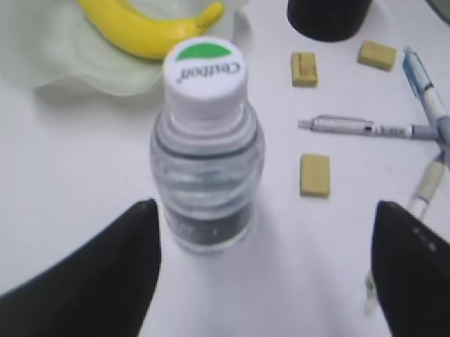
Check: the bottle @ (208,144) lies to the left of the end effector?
yes
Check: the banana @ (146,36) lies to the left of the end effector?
yes
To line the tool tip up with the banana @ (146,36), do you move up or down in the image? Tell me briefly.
The answer is up.
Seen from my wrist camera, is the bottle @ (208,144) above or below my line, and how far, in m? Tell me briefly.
You need 0.009 m up.
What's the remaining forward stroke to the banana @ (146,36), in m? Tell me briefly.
0.235 m more.
